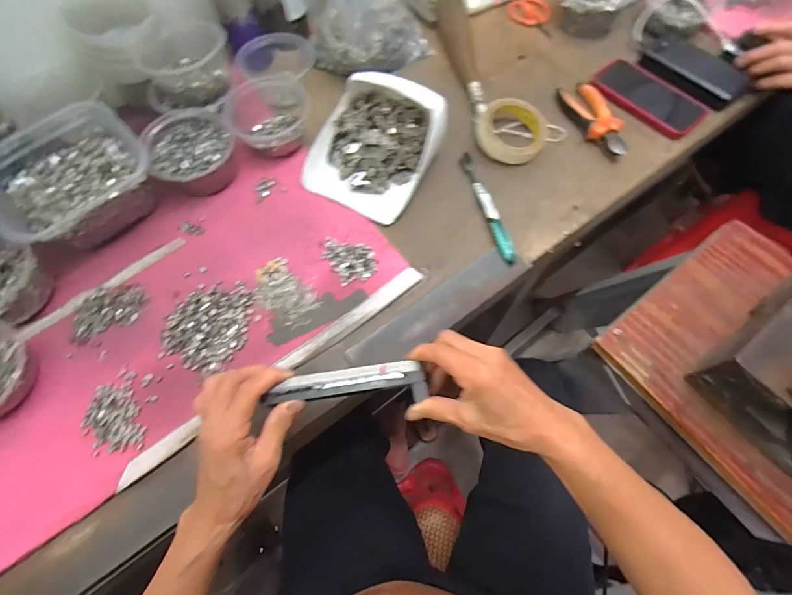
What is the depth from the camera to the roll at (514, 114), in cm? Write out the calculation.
Edges: (474, 131), (548, 131)
Physical size parallel to the image plane ≈ 10.6 cm
Size in pixels = 548 - 474 = 74 px
Focal length ≈ 380 px
Distance from the camera = focal length · physical size / size in pixels = 380 · 10.6 / 74 = 54.4 cm
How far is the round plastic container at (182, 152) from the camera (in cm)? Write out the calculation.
Edges: (140, 140), (235, 140)
Physical size parallel to the image plane ≈ 12.9 cm
Size in pixels = 235 - 140 = 95 px
Distance from the camera = focal length · physical size / size in pixels = 380 · 12.9 / 95 = 51.6 cm
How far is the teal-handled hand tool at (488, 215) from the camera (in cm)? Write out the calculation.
Edges: (462, 154), (513, 263)
Physical size parallel to the image plane ≈ 16.1 cm
Size in pixels = √((513 - 462)² + (263 - 154)²) = 120 px
Distance from the camera = focal length · physical size / size in pixels = 380 · 16.1 / 120 = 51.0 cm
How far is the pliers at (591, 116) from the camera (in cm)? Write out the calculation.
Edges: (561, 88), (614, 159)
Physical size parallel to the image plane ≈ 13.0 cm
Size in pixels = √((614 - 561)² + (159 - 88)²) = 89 px
Distance from the camera = focal length · physical size / size in pixels = 380 · 13.0 / 89 = 55.5 cm
